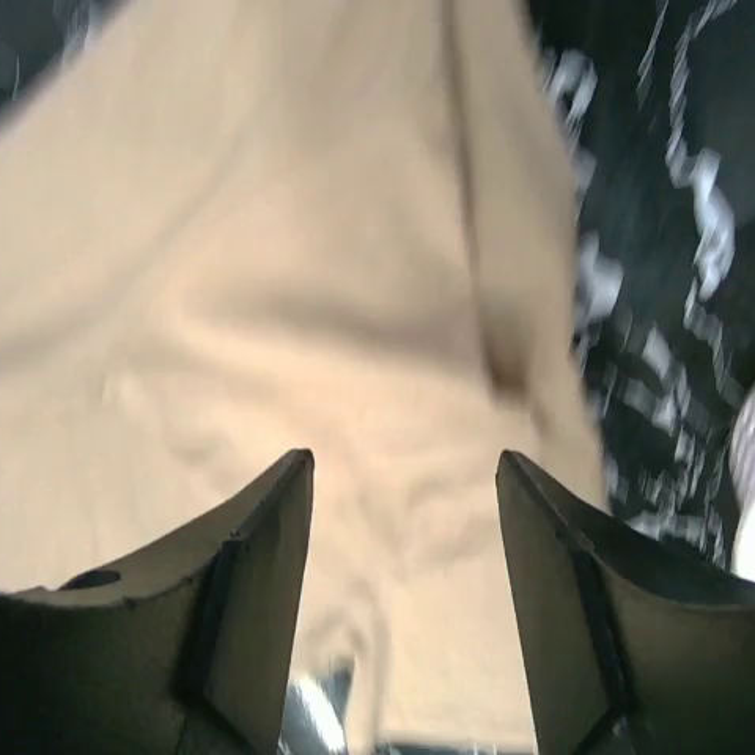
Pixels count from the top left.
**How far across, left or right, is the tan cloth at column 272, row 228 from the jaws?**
Left: 5.8 centimeters

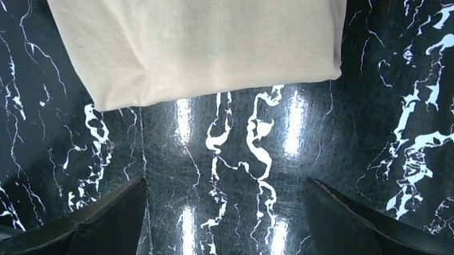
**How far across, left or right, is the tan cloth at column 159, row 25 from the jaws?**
Left: 4.7 centimeters

